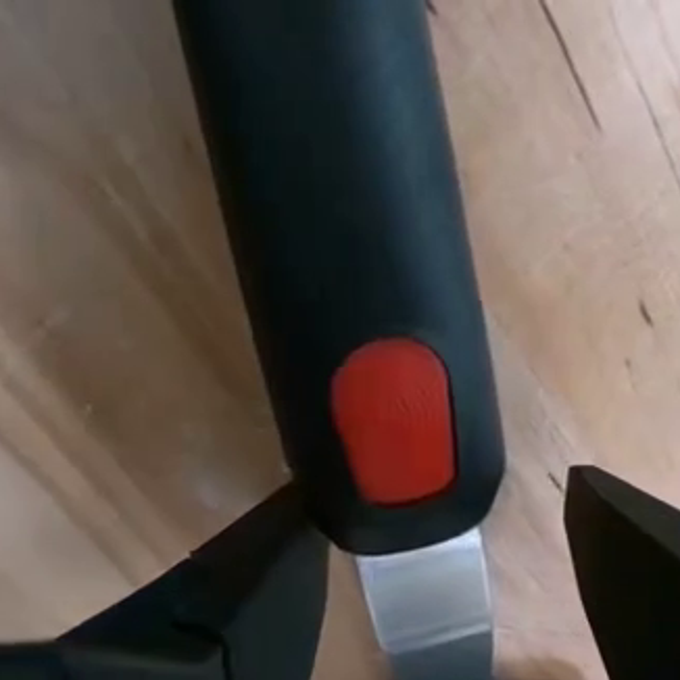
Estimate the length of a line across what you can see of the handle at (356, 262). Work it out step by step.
Physical size ≈ 2.7 cm
Opposite edges: (243, 284), (466, 241)
Size in the image = √((466 − 243)² + (284 − 241)²) = 227 px
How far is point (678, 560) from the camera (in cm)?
7.4
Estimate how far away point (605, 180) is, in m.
0.103
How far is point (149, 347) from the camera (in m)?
0.101
